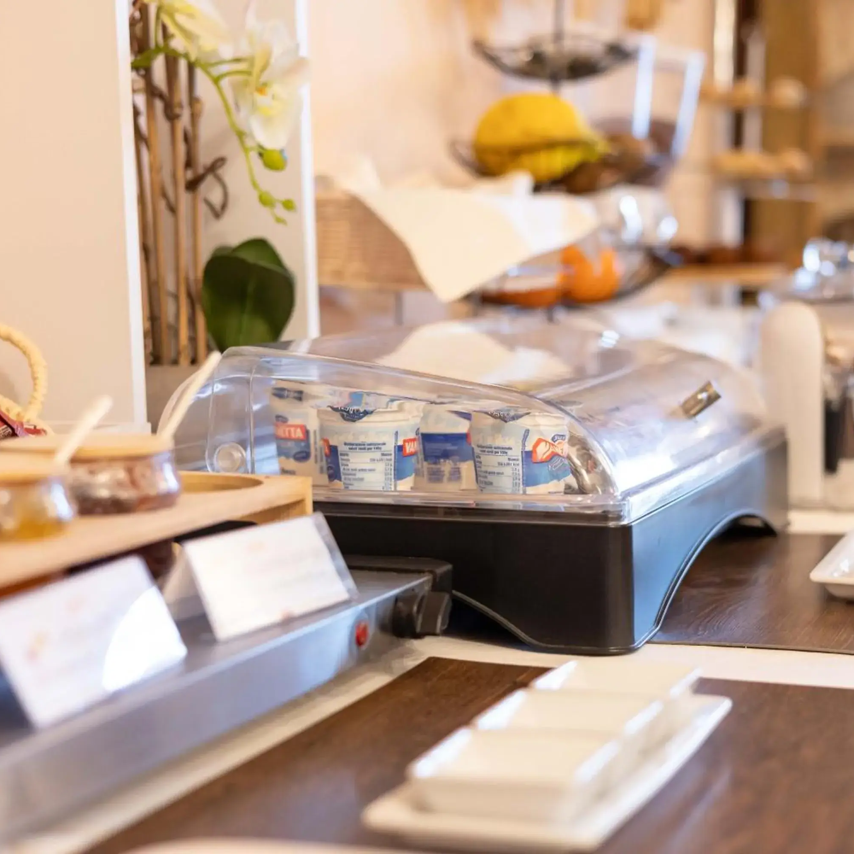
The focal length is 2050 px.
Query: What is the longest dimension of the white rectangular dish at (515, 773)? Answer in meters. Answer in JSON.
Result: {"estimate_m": 0.11}
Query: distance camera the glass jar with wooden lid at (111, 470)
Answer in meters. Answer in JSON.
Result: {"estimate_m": 1.22}
